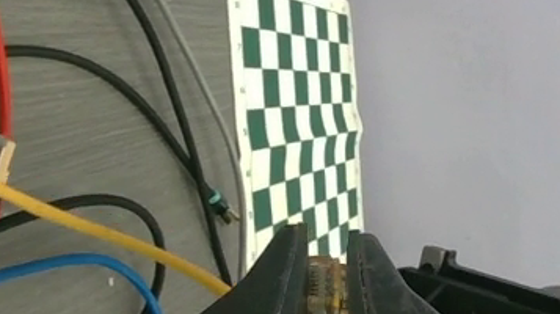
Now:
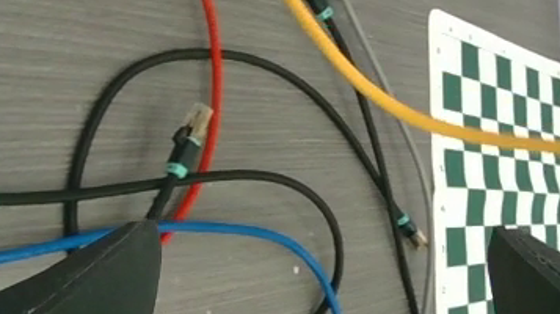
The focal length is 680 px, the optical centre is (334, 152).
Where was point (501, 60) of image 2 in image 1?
[294, 4]
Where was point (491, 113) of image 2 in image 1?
[287, 63]
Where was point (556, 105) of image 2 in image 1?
[341, 42]
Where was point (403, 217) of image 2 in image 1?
[215, 195]
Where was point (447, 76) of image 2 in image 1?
[246, 31]
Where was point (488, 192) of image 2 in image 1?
[288, 146]
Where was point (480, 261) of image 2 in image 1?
[283, 218]
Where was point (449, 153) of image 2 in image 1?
[252, 113]
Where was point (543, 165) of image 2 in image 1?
[333, 106]
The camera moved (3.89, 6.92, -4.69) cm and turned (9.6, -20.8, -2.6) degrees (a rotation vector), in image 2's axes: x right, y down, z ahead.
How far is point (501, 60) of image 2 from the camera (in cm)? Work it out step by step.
In image 1: (294, 4)
Lens distortion: small
Corrected for the turn = (294, 4) rotated by (-9.6, 20.8, 2.6) degrees = (551, 121)
Shift in y = 121 - 60 = 61 px
Pixels from centre = 121 - 152 = -31 px
Depth = (focal length · move down - pixels from centre · move ahead) / shift = (680 · 6.92 - (-31) · (-4.69)) / 61 = (4705.6 - 145.39) / 61 = 4560.21 / 61 = 74.8 cm
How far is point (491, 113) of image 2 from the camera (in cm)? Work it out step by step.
In image 1: (287, 63)
Lens distortion: small
Corrected for the turn = (287, 63) rotated by (-9.6, 20.8, 2.6) degrees = (541, 181)
Shift in y = 181 - 113 = 68 px
Pixels from centre = 181 - 152 = 29 px
Depth = (focal length · move down - pixels from centre · move ahead) / shift = (680 · 6.92 - 29 · (-4.69)) / 68 = (4705.6 - (-136.01)) / 68 = 4841.61 / 68 = 71.2 cm
